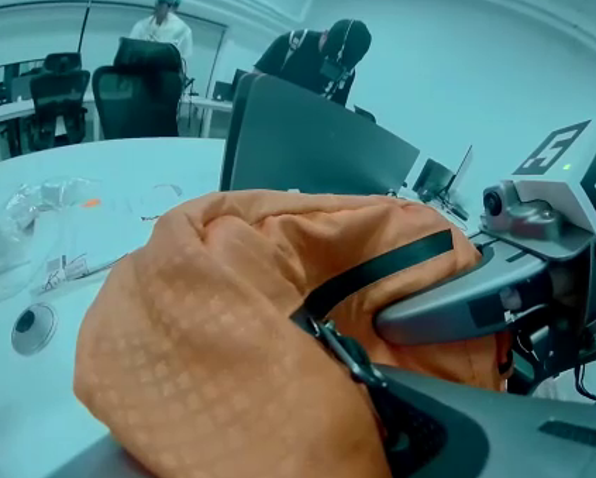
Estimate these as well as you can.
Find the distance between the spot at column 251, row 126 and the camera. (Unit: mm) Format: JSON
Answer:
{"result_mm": 331}
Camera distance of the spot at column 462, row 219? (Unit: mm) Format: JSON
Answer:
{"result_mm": 1204}
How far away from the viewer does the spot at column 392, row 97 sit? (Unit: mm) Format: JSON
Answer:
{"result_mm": 1918}
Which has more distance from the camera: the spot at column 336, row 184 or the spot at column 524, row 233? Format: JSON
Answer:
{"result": "spot at column 336, row 184"}
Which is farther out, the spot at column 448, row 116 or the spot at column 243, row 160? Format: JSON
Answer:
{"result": "spot at column 448, row 116"}
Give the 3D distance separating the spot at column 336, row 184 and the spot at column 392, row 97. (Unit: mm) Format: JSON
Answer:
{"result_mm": 2099}
